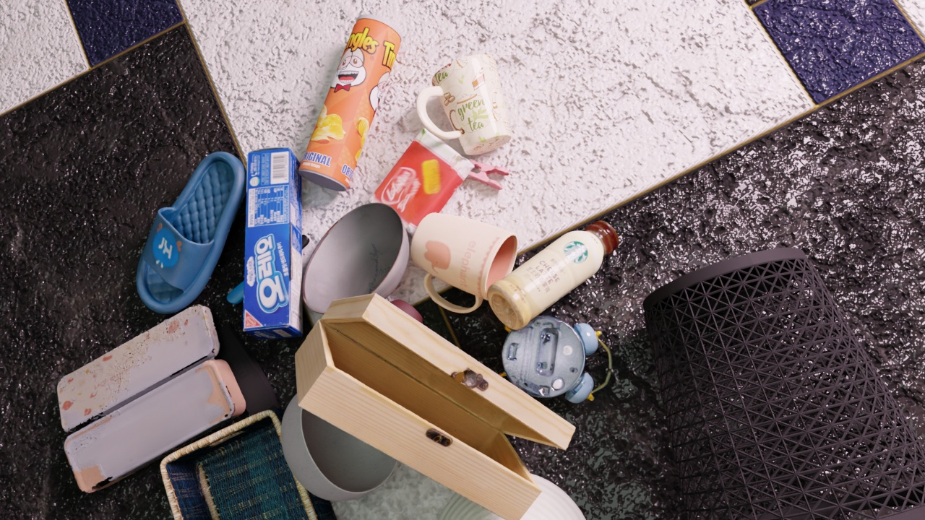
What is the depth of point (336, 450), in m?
0.681
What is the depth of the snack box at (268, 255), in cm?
78.6
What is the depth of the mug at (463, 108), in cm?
78.2
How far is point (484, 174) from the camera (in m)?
0.792
